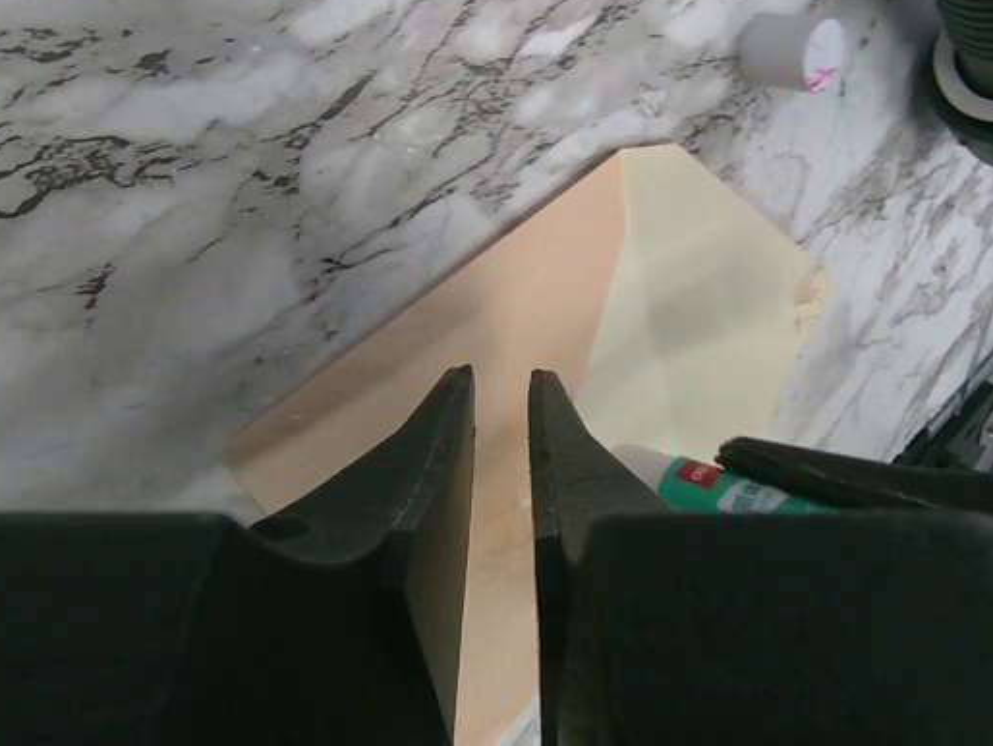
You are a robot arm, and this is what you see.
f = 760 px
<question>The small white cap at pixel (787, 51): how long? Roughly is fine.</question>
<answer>3 cm</answer>
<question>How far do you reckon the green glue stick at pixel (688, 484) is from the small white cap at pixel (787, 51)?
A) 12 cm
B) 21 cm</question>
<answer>A</answer>
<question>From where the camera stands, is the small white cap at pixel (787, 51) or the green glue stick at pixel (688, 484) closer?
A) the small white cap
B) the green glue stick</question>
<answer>B</answer>
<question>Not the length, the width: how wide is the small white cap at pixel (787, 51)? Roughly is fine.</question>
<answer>2 cm</answer>
